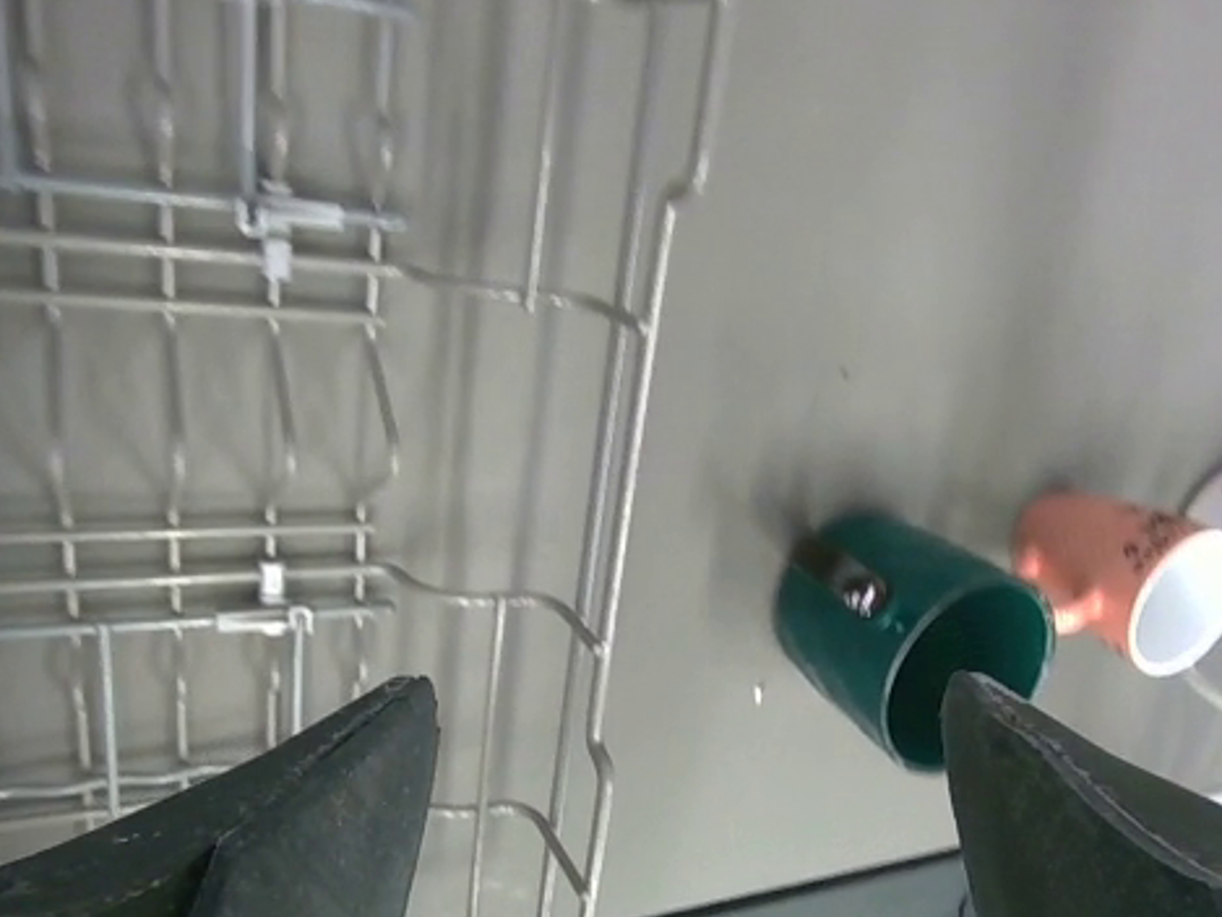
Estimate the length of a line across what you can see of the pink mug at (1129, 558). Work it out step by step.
Actual span ≈ 6.1 cm
Edges: (1102, 637), (1147, 509)
Apparent span = √((1147 − 1102)² + (637 − 509)²) = 136 px
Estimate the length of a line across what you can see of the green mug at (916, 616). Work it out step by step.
Actual span ≈ 8.0 cm
Edges: (836, 702), (973, 555)
Apparent span = √((973 − 836)² + (702 − 555)²) = 201 px
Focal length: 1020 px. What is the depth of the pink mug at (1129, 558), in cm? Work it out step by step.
Distance from the camera = focal length × actual span / apparent span = 1020 × 6.1 / 136 = 45.8 cm
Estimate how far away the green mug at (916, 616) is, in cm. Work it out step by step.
Distance from the camera = focal length × actual span / apparent span = 1020 × 8.0 / 201 = 40.6 cm
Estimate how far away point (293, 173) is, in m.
0.300
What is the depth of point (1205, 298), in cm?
50.5
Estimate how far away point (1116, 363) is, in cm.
49.4
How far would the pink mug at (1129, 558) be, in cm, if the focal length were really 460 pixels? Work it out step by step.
Distance from the camera = focal length × actual span / apparent span = 460 × 6.1 / 136 = 20.6 cm
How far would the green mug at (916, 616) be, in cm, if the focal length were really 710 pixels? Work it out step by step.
Distance from the camera = focal length × actual span / apparent span = 710 × 8.0 / 201 = 28.3 cm
